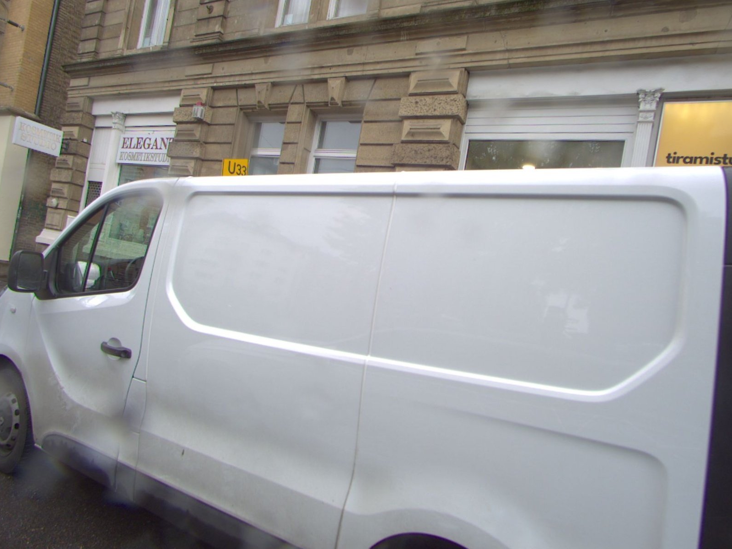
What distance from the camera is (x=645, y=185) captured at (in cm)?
111

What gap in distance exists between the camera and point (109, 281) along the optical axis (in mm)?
2617

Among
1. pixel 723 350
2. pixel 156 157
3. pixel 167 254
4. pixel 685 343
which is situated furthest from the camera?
pixel 156 157

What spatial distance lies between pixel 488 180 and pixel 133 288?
6.08ft

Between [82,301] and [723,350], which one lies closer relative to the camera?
[723,350]

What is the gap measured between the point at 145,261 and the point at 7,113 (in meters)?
15.0

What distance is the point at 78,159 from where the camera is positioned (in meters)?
11.4

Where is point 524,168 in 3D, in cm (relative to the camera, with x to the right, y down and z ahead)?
(47, -31, 134)

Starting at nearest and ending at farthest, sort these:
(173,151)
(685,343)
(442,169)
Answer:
(685,343)
(442,169)
(173,151)

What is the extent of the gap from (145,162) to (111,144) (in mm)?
1280

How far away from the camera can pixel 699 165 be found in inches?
45.2

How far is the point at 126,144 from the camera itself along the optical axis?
10.7m

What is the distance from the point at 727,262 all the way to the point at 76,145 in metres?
13.2

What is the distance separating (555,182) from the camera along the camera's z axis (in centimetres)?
122

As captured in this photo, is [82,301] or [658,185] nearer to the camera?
[658,185]

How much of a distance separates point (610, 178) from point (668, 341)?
46 cm

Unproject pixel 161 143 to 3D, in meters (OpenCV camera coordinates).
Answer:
(-4.42, -2.72, 10.07)

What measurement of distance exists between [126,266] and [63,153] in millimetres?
11454

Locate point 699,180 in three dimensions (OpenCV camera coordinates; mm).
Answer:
(815, -221, 1077)

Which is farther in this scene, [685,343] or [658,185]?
[685,343]

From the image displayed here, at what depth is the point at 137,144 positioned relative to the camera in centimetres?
1048

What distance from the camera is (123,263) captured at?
7.93 ft

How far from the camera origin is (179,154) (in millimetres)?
9350
